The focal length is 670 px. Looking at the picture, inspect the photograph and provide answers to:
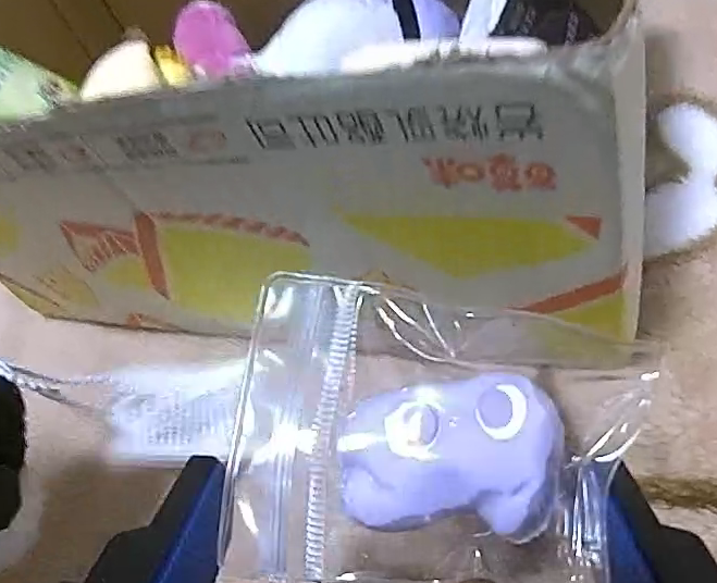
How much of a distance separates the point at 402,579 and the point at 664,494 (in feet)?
0.247

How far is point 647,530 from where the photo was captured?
90mm

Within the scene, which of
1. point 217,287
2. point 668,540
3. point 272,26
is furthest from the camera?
point 272,26

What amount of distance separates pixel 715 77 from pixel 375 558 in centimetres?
21.1

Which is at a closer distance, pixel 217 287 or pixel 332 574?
pixel 332 574

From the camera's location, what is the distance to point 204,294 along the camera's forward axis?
0.199 metres

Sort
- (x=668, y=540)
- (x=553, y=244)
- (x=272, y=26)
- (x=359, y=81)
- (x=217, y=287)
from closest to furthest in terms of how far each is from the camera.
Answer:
(x=668, y=540)
(x=359, y=81)
(x=553, y=244)
(x=217, y=287)
(x=272, y=26)

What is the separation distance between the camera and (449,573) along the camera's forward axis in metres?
0.115

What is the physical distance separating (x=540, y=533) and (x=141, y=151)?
0.113m

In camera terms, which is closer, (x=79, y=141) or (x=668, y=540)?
(x=668, y=540)

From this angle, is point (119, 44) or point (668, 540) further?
point (119, 44)

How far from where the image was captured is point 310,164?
0.429 ft

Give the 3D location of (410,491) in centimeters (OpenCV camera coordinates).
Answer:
(0.9, 3.5, 11.3)

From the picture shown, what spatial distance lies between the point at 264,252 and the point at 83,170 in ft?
0.166

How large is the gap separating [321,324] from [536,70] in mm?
65

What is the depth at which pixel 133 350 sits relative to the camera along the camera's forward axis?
242 mm

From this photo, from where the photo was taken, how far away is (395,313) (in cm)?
13.3

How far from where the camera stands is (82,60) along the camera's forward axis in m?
0.279

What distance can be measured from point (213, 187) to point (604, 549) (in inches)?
4.29

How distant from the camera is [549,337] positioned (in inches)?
5.11

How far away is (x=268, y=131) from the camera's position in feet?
0.409

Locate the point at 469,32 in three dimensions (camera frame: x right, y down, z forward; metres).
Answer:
(0.031, -0.075, 0.181)

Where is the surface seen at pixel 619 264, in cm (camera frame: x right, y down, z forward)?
(5.5, -0.6, 13.3)
